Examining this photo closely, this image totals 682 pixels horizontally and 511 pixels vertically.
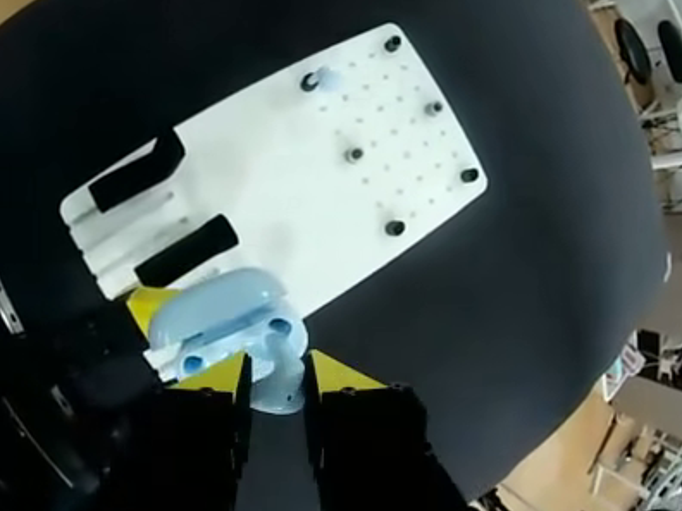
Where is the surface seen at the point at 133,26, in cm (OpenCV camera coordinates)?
(-15.2, -17.2, 20.1)

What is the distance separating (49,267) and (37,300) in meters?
0.029

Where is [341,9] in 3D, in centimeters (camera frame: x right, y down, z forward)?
(0.7, -19.7, 24.6)

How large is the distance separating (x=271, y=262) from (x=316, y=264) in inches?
1.21

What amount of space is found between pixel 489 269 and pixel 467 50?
196 millimetres

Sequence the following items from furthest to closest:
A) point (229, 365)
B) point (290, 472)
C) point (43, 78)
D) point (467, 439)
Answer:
point (467, 439) > point (290, 472) > point (43, 78) > point (229, 365)

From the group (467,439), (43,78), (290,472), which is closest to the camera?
(43,78)

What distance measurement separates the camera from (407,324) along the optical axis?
0.279m

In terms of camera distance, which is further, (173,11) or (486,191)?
(486,191)

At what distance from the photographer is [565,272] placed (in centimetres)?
33.2

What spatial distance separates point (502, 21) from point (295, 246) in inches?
12.26

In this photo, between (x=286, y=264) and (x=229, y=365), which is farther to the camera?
(x=286, y=264)

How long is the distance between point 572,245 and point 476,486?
27.9 centimetres

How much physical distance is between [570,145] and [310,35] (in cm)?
29.1

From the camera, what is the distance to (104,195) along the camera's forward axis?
0.609 feet

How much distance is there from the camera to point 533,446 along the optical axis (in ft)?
1.150

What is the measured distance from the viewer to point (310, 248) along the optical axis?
24.8cm

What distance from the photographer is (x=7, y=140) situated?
17.9 cm

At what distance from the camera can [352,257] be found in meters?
0.258

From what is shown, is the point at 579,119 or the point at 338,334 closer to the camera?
the point at 338,334

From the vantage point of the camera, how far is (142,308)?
118 millimetres

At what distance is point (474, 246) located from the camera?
292mm

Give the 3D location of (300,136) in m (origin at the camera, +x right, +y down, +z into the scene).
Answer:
(-0.027, -0.082, 0.241)
